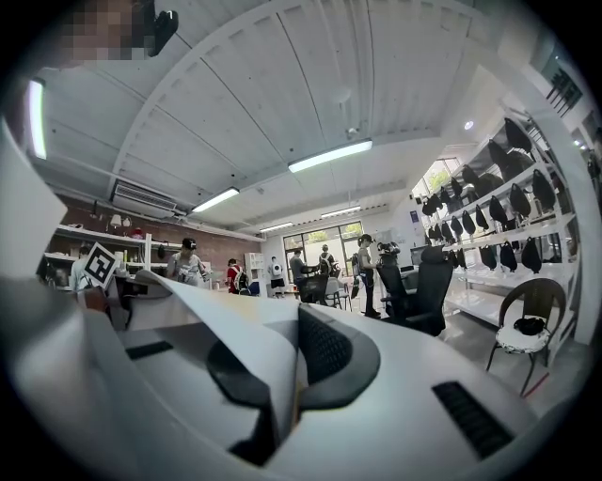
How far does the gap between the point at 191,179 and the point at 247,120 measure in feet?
5.24

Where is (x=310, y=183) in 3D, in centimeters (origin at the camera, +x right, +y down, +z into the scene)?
(22.3, -114.2, 300.6)

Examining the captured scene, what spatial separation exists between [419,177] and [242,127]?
375.8 cm

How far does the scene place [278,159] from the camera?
84.79 inches

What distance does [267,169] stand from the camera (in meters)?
2.33

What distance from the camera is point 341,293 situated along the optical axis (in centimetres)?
272.7

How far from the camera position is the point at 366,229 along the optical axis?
4.71m

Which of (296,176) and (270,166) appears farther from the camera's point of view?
(296,176)

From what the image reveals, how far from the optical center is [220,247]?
444.7 cm

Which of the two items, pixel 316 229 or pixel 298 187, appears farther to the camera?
pixel 316 229

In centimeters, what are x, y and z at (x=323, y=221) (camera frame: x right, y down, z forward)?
(80.0, -51.5, 501.4)

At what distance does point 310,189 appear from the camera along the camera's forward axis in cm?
323.9

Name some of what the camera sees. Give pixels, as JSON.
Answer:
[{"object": "cloth", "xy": [227, 324]}]

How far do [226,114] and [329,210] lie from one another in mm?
3678

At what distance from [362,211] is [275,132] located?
4.08 m

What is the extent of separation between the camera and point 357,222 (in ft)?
15.63

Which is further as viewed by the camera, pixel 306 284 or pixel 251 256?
pixel 251 256

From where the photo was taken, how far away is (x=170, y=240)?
2.92 m
